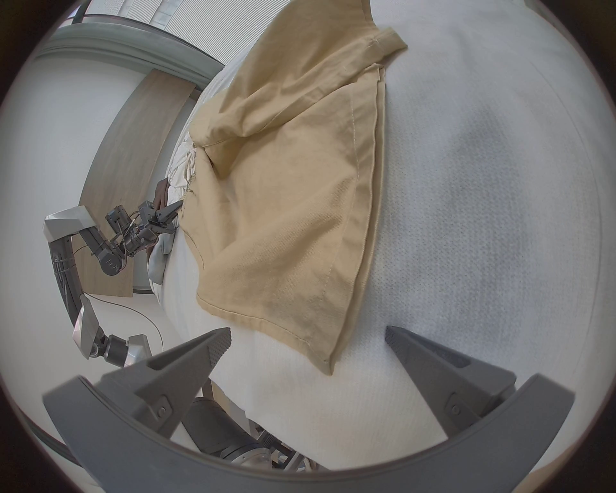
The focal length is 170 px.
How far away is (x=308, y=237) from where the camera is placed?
4.25 inches

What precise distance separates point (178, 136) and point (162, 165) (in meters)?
0.247

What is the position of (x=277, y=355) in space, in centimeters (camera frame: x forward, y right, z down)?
(12.1, -2.5, 8.9)

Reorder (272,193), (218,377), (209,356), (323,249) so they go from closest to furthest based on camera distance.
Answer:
(209,356), (323,249), (272,193), (218,377)

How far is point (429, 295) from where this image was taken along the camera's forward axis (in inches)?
2.71

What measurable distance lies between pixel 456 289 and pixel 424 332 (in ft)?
0.084

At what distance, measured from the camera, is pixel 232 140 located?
0.613 ft

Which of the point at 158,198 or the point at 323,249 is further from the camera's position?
the point at 158,198

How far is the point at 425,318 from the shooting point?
68mm

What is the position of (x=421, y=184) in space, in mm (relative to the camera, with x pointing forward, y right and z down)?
(76, 62, -34)

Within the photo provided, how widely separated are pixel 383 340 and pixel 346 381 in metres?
0.039

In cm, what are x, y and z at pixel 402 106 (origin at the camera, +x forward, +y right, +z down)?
(8.2, 6.4, -9.5)

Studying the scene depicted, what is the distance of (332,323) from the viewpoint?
0.092 metres

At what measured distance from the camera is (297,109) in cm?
13.4

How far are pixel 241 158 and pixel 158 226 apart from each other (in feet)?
0.934

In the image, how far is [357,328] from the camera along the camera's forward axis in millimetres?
89

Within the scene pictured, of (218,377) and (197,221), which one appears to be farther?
(197,221)

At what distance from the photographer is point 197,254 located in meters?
0.251

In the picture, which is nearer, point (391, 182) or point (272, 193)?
point (391, 182)

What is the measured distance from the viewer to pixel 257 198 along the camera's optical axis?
0.165 meters

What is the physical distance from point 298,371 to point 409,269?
0.348 ft

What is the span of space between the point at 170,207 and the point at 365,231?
421 millimetres

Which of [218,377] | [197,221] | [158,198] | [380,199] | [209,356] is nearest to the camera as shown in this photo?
[209,356]
